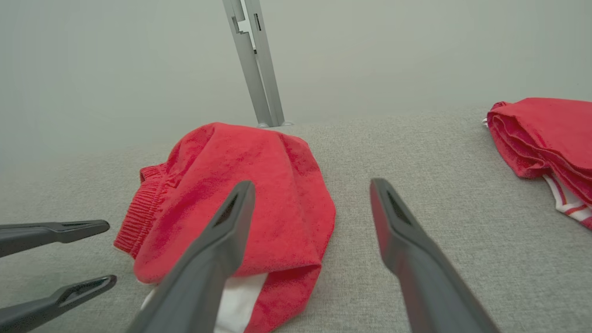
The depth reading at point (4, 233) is 18.8 cm.
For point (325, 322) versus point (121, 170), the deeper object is point (121, 170).
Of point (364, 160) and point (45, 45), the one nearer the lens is point (364, 160).
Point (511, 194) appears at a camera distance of 23.9 cm.
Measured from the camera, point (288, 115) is 76.8 cm away.
